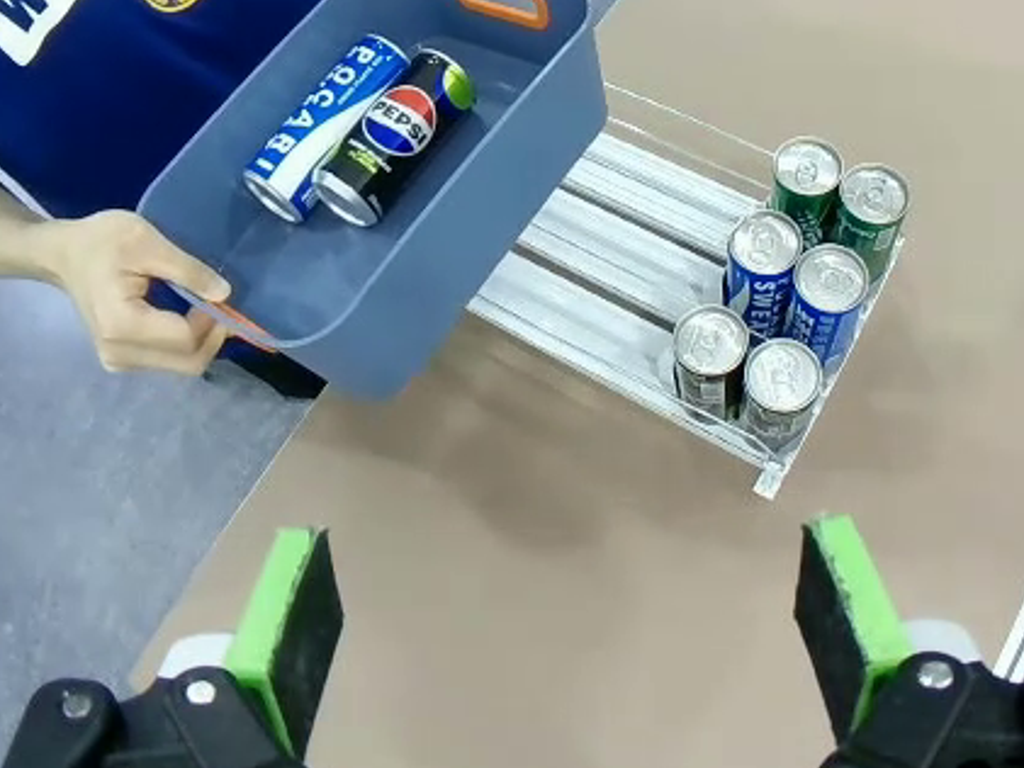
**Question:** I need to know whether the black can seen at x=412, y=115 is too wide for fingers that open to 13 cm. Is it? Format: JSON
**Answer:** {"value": false}

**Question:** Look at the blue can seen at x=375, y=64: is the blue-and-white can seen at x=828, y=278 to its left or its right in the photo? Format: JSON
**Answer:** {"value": "right"}

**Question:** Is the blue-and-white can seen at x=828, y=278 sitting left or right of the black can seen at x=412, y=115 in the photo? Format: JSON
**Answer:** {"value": "right"}

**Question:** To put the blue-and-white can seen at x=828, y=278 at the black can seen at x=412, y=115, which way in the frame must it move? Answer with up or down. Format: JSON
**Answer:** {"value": "up"}

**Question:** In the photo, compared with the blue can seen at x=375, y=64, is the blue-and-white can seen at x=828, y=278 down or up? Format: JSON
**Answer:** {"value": "down"}

